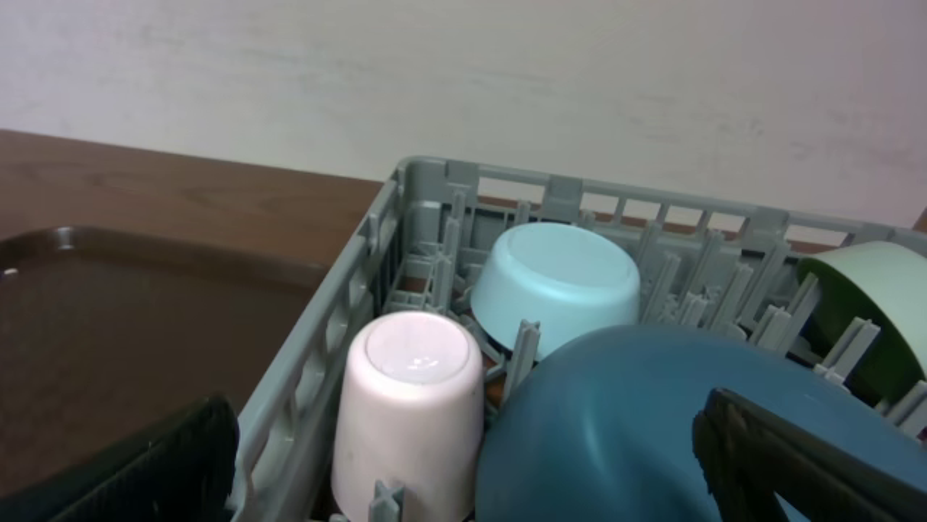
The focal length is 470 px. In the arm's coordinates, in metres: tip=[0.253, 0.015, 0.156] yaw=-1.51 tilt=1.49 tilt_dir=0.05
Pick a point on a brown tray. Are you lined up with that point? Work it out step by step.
Brown tray: pixel (149, 319)
Where the gripper would land if lowered straight down: below the picture
Gap right in the picture ≈ -0.216 m
Gap up in the picture ≈ 0.210 m
Picture right, in the arm's axes = (cos(yaw), sin(yaw)) = (cos(-1.51), sin(-1.51)) = (0.061, -0.998)
Picture up, in the arm's axes = (-sin(yaw), cos(yaw)) = (0.998, 0.061)
Move = gap right × picture right + gap up × picture up = -0.216 × (0.061, -0.998) + 0.210 × (0.998, 0.061) = (0.196, 0.228) m
New position = tip + move = (0.253, 0.015) + (0.196, 0.228) = (0.449, 0.243) m
Length of the move = √(0.196² + 0.228²) = 0.301 m
Lined up (within 0.02 m)? 0.301 ≥ 0.02, so no
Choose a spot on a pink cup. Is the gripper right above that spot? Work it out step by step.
Pink cup: pixel (410, 413)
Where the gripper would land if lowered straight down: below the picture
Gap right in the picture ≈ -0.013 m
Gap up in the picture ≈ 0.062 m
Picture right, in the arm's axes = (cos(yaw), sin(yaw)) = (cos(-1.51), sin(-1.51)) = (0.061, -0.998)
Picture up, in the arm's axes = (-sin(yaw), cos(yaw)) = (0.998, 0.061)
Move = gap right × picture right + gap up × picture up = -0.013 × (0.061, -0.998) + 0.062 × (0.998, 0.061) = (0.061, 0.017) m
New position = tip + move = (0.253, 0.015) + (0.061, 0.017) = (0.314, 0.032) m
Length of the move = √(0.061² + 0.017²) = 0.063 m
Lined up (within 0.02 m)? 0.063 ≥ 0.02, so no
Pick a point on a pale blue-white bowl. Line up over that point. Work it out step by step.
Pale blue-white bowl: pixel (558, 277)
Where the gripper would land if lowered straight down: below the picture
Gap right in the picture ≈ 0.065 m
Gap up in the picture ≈ 0.176 m
Picture right, in the arm's axes = (cos(yaw), sin(yaw)) = (cos(-1.51), sin(-1.51)) = (0.061, -0.998)
Picture up, in the arm's axes = (-sin(yaw), cos(yaw)) = (0.998, 0.061)
Move = gap right × picture right + gap up × picture up = 0.065 × (0.061, -0.998) + 0.176 × (0.998, 0.061) = (0.180, -0.054) m
New position = tip + move = (0.253, 0.015) + (0.180, -0.054) = (0.433, -0.039) m
Length of the move = √(0.180² + (-0.054)²) = 0.188 m
Lined up already (within 0.02 m)? 0.188 ≥ 0.02, so no
